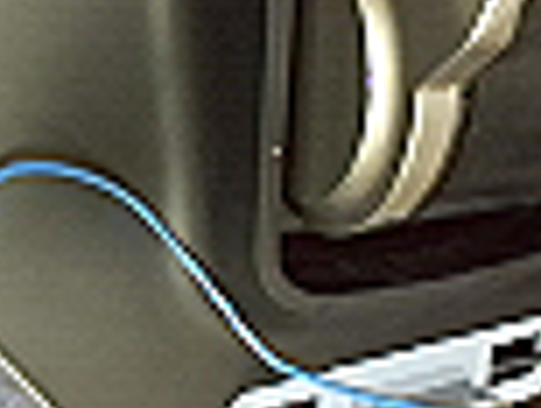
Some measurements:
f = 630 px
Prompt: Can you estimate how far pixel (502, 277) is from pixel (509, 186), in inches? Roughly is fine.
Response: 4 inches

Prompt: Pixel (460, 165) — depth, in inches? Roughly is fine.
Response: 9 inches

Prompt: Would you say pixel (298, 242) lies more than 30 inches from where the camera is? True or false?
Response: false

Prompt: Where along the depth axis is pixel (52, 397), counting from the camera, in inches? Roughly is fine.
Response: 11 inches

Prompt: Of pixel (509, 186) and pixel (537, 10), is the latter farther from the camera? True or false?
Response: false

